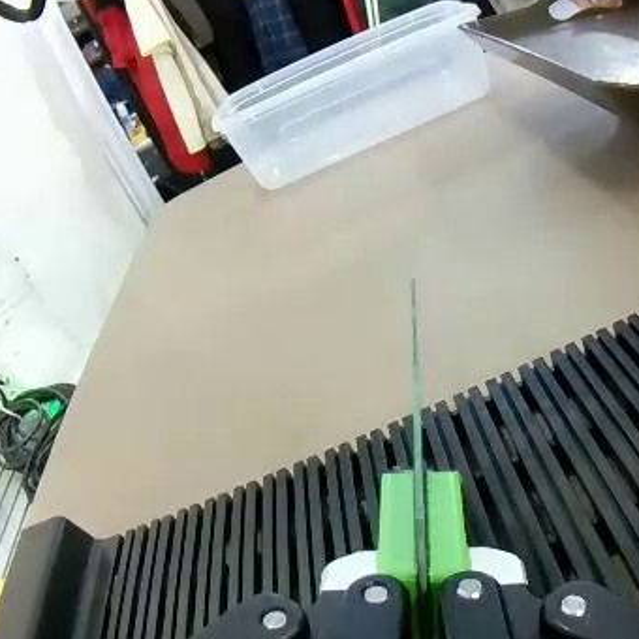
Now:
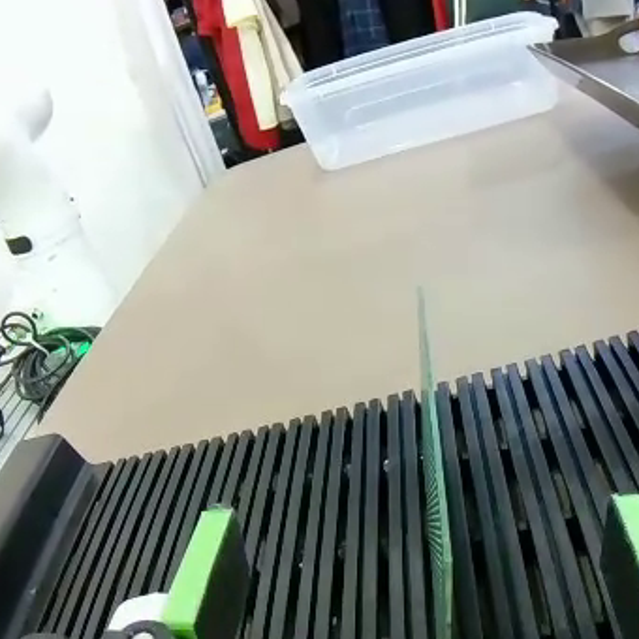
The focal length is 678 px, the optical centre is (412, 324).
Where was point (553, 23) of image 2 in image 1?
[475, 8]
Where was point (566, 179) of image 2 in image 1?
[515, 167]
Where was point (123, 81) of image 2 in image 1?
[47, 128]
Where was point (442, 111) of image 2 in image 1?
[377, 114]
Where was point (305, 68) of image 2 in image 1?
[227, 87]
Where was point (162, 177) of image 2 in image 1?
[100, 217]
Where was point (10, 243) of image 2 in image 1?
out of view
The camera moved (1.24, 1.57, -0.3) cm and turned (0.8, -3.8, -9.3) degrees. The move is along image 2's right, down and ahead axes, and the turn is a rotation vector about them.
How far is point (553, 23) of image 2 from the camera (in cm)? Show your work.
Same point in image 1: (475, 8)
Lens distortion: too large to triangulate
Depth by eye ≈ 70.4 cm
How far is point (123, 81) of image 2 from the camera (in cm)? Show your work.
Same point in image 1: (47, 128)
Lens distortion: too large to triangulate
Depth by eye ≈ 175.7 cm
